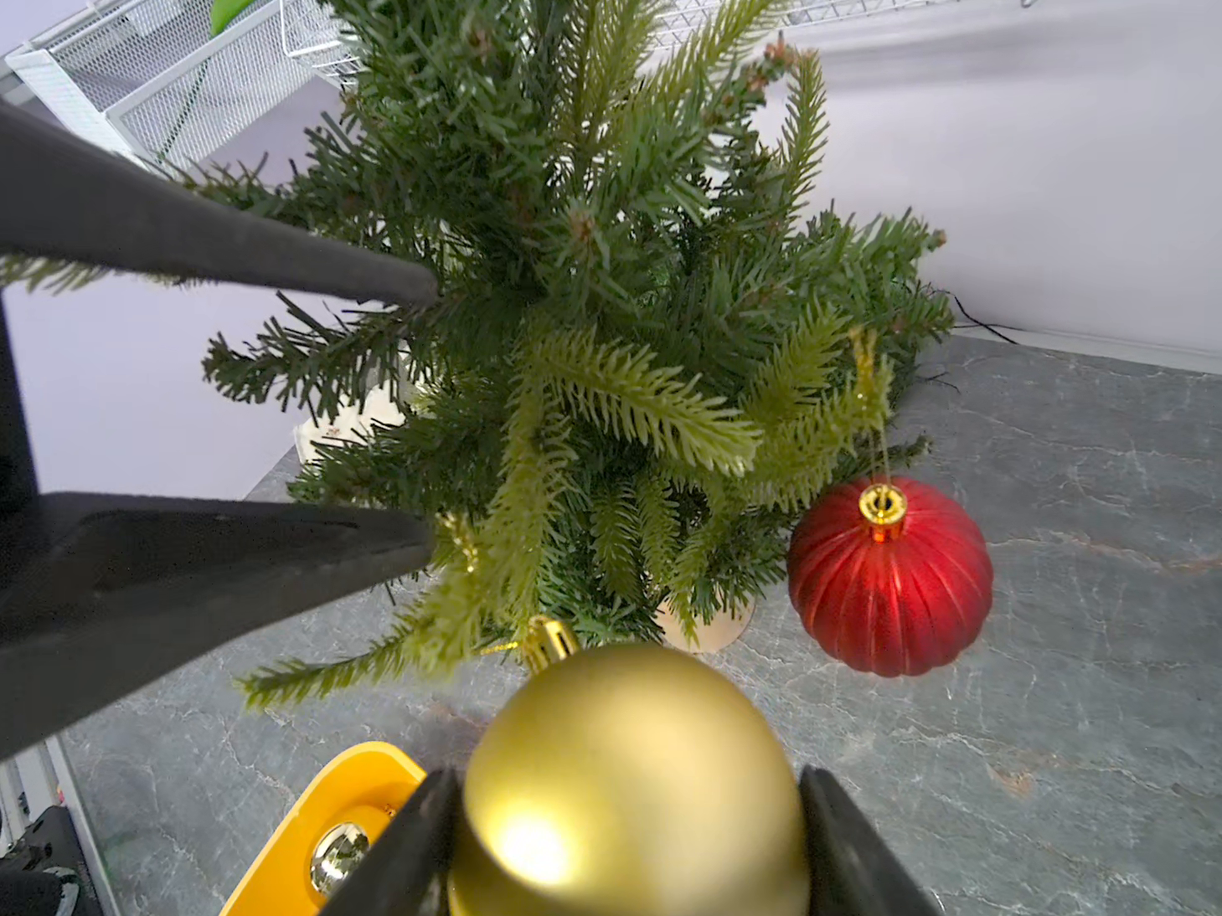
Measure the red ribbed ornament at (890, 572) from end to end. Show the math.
Real size ~ 5.3 cm
Edges: (890, 477), (890, 676)
Size in pixels = 676 - 477 = 199 px
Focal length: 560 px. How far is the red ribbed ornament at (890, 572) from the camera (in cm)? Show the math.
Distance = focal length * real size / size in pixels = 560 * 5.3 / 199 = 14.9 cm
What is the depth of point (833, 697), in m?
0.351
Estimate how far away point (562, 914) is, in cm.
7.0
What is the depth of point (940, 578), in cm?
14.7
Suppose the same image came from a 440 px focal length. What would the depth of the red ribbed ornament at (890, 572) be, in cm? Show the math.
Distance = focal length * real size / size in pixels = 440 * 5.3 / 199 = 11.7 cm
